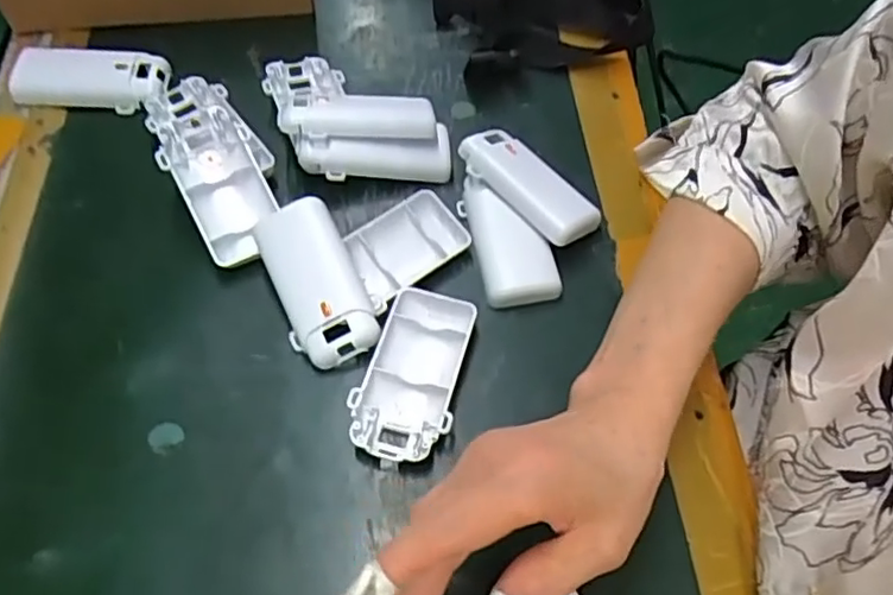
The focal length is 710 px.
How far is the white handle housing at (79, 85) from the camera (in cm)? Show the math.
Endpoints: (8, 76), (166, 85)
Actual size ≈ 10.6 cm
Size in the image = √((166 - 8)² + (85 - 76)²) = 158 px
Distance = focal length × actual size / size in the image = 710 × 10.6 / 158 = 47.6 cm
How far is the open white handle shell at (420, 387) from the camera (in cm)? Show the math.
Endpoints: (432, 291), (385, 465)
Actual size ≈ 9.5 cm
Size in the image = √((432 - 385)² + (465 - 291)²) = 180 px
Distance = focal length × actual size / size in the image = 710 × 9.5 / 180 = 37.5 cm
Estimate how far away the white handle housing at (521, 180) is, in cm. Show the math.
Endpoints: (469, 136), (586, 236)
Actual size ≈ 9.4 cm
Size in the image = √((586 - 469)² + (236 - 136)²) = 154 px
Distance = focal length × actual size / size in the image = 710 × 9.4 / 154 = 43.3 cm
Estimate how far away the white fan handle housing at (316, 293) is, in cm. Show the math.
Endpoints: (282, 206), (349, 361)
Actual size ≈ 9.2 cm
Size in the image = √((349 - 282)² + (361 - 206)²) = 169 px
Distance = focal length × actual size / size in the image = 710 × 9.2 / 169 = 38.7 cm
